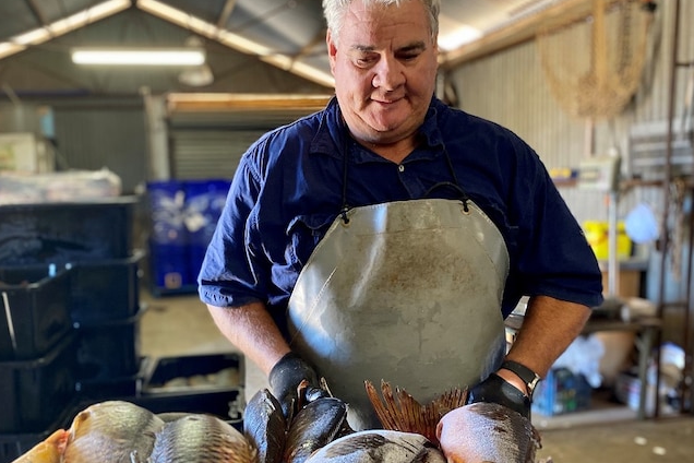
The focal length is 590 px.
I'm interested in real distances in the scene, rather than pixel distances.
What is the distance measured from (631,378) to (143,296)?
7.32m

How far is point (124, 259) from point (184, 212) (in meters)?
6.07

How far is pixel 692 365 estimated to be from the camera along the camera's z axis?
4551 mm

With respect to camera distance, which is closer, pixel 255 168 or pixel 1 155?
pixel 255 168

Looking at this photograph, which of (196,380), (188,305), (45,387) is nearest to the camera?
(45,387)

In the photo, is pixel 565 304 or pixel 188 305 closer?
pixel 565 304

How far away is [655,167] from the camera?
4.90 m

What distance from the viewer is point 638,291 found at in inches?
205

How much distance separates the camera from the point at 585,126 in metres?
5.68

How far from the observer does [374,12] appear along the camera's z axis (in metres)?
1.28

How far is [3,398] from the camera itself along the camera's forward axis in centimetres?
205

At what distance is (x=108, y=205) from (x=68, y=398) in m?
0.93

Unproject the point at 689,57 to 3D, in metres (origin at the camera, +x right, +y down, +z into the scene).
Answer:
(2.50, -1.27, 4.62)

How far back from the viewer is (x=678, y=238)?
4590 millimetres

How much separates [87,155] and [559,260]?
11.6 metres

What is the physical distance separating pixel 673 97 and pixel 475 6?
290 cm

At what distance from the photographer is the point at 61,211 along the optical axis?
9.21 feet

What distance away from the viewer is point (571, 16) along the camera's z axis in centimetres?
560

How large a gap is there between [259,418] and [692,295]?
14.5 feet

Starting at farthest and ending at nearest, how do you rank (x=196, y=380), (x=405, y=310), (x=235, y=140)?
(x=235, y=140)
(x=196, y=380)
(x=405, y=310)

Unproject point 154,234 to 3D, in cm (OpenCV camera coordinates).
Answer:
(-292, 4, 878)

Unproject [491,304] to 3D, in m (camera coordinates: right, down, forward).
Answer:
(0.37, 0.19, 1.55)

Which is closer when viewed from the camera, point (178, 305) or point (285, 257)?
point (285, 257)
